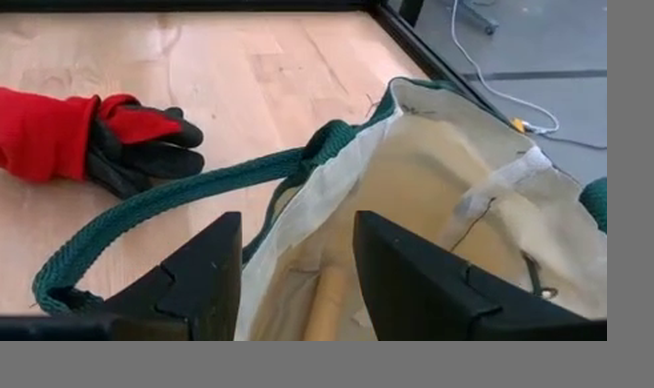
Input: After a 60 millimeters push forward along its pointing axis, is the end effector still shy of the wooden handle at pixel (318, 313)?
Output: Yes
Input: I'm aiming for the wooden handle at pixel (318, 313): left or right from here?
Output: In this image, the wooden handle at pixel (318, 313) sits on the gripper's right.
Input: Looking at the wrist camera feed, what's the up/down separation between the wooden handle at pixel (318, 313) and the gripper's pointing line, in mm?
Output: In the wrist view, the vertical jog that puts the tool tip in line with the wooden handle at pixel (318, 313) is 125 millimeters down.
